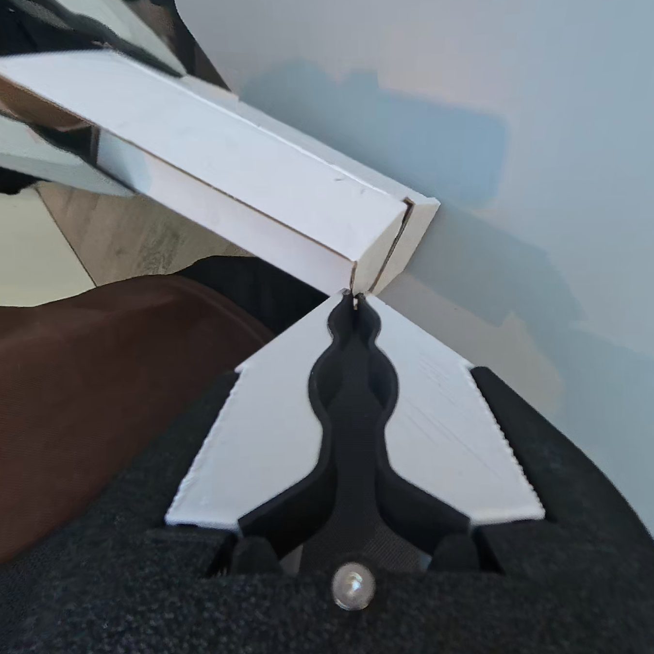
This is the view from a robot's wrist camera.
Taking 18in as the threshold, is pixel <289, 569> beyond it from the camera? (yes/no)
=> no
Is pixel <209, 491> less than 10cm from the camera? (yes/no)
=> yes
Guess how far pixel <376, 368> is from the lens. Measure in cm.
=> 10.3cm
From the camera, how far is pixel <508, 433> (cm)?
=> 7.6cm
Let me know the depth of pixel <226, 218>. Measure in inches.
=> 6.6in
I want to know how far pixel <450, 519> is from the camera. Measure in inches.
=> 2.5in
